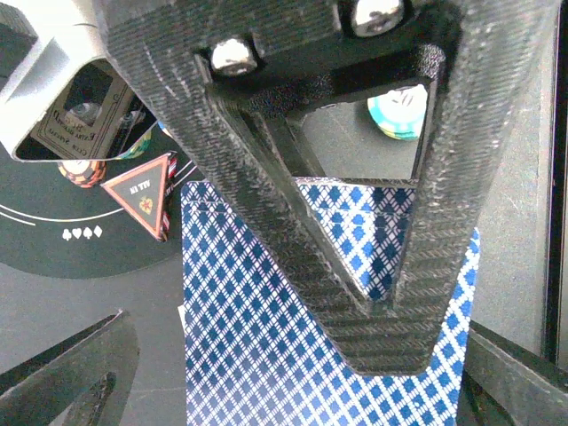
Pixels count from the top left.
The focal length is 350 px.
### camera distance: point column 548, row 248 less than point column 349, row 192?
no

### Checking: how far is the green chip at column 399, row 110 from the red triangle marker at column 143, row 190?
187 mm

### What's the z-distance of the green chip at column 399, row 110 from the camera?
201 mm

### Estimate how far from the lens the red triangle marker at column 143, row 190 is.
260 mm

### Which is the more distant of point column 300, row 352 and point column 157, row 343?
point column 157, row 343

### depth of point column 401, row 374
69 mm

